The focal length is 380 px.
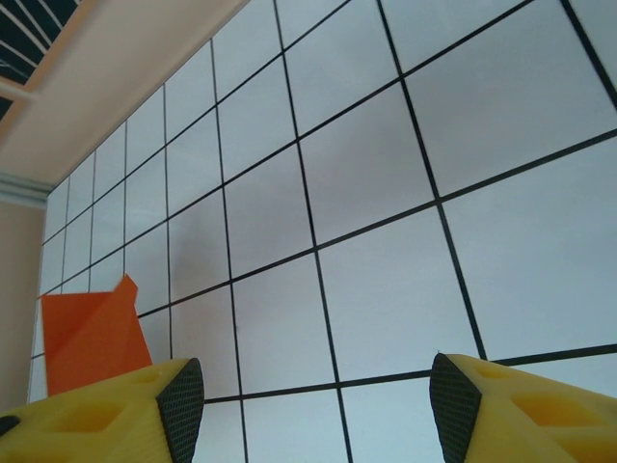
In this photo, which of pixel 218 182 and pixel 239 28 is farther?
pixel 239 28

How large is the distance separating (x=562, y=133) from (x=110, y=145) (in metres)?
0.59

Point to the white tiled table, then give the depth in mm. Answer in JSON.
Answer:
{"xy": [386, 280], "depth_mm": 255}

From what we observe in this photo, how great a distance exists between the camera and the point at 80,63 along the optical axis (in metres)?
0.50

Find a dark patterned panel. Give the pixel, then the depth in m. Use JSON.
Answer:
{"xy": [17, 48], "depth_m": 0.471}

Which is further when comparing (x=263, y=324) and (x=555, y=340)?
(x=263, y=324)

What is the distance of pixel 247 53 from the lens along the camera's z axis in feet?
1.31

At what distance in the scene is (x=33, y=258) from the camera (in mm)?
709

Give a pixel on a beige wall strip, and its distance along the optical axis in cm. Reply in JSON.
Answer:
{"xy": [125, 68], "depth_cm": 51.4}

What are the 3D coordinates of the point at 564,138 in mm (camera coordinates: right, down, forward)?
(139, -53, 204)

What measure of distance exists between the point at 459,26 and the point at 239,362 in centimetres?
30.5

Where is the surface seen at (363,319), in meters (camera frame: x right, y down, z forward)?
(0.038, 0.057, 0.259)

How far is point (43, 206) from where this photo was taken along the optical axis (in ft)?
2.45

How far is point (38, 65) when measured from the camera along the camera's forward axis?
0.50 m

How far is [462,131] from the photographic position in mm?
240

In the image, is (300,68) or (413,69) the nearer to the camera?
(413,69)

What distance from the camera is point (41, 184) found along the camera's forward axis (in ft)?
2.42

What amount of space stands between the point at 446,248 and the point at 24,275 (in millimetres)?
760

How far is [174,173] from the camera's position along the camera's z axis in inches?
17.62

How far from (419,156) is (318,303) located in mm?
127
